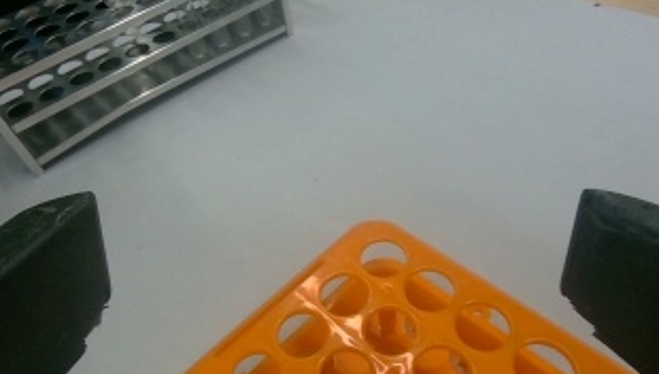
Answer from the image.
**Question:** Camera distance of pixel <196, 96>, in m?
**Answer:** Close to 0.370m.

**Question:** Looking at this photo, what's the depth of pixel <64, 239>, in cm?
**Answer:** The camera is 7.1cm from pixel <64, 239>.

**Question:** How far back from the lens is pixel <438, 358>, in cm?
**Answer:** It's roughly 15.7cm from the lens.

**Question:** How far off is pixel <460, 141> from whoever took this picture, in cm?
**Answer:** The depth is 30.0cm.

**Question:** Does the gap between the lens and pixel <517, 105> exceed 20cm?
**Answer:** Yes.

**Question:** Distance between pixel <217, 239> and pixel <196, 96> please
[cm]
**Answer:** Around 15.3cm, point to point.

